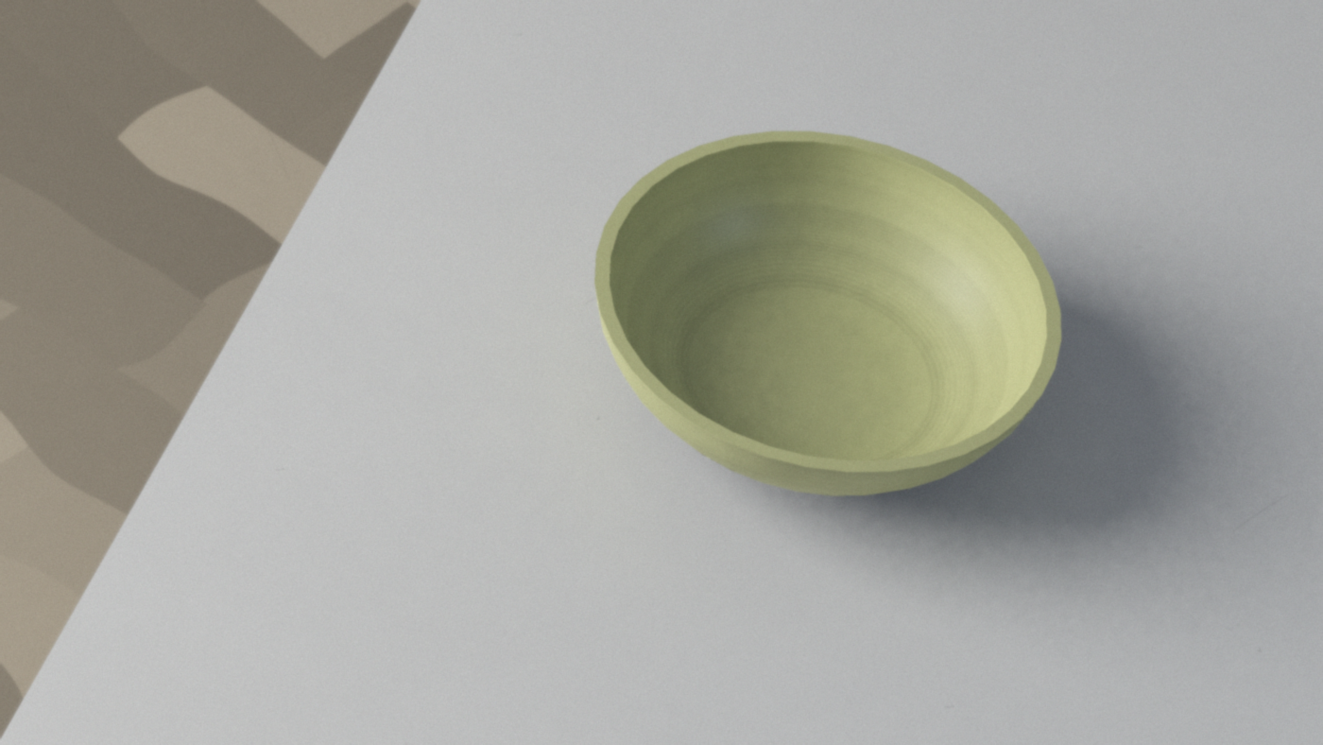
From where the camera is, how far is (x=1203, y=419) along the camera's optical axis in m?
1.201

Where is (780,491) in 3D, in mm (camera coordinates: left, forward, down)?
(-24, 1170, 24)

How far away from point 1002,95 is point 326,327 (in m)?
0.169

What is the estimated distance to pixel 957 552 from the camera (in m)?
1.165

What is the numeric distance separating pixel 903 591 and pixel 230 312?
2.487ft

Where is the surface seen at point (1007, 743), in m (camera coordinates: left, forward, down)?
(-0.067, 1.132, 0.072)

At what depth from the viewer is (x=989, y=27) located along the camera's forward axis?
1.274 meters

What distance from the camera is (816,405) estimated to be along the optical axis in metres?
1.182

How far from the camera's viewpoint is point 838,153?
120.3 cm

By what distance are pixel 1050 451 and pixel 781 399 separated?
0.056 metres

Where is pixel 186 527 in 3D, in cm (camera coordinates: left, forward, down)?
(9.3, 114.0, 3.0)

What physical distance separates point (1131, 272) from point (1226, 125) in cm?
5.4

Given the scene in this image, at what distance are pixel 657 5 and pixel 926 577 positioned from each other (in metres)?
0.168

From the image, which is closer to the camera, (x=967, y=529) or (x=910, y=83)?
(x=967, y=529)

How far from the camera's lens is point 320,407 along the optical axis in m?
1.167

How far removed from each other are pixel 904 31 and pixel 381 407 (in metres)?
0.168

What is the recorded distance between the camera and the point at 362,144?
48.05 inches

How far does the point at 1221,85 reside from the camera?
1.272m

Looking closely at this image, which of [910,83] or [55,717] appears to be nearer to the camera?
[55,717]

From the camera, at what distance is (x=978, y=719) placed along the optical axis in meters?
1.135
